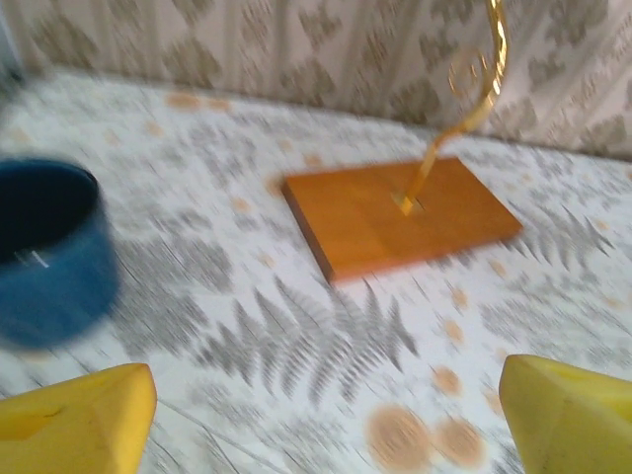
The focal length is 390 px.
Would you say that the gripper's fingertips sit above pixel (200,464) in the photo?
Yes.
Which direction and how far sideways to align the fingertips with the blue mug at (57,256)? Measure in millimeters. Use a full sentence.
Centering the tool tip on the blue mug at (57,256) calls for a sideways translation of 127 millimeters left.
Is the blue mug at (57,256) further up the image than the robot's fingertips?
Yes.
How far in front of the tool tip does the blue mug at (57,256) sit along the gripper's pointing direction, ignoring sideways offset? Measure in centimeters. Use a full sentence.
The axial distance from the jaws to the blue mug at (57,256) is 9.0 centimeters.
